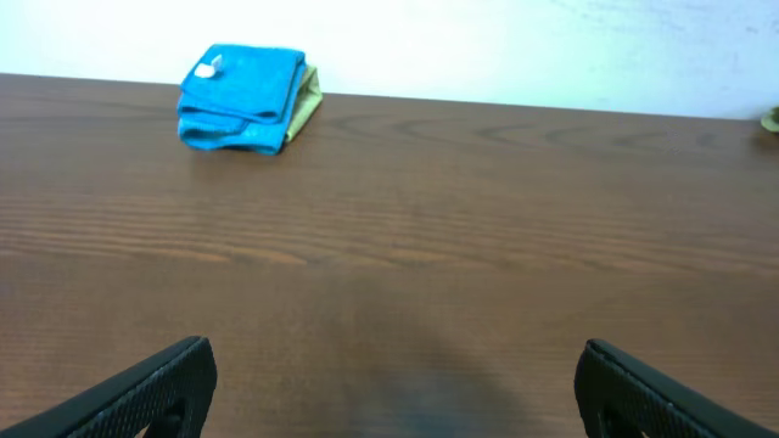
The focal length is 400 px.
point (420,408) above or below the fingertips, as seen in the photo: below
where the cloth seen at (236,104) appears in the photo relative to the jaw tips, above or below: above
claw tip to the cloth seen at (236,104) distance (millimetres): 413
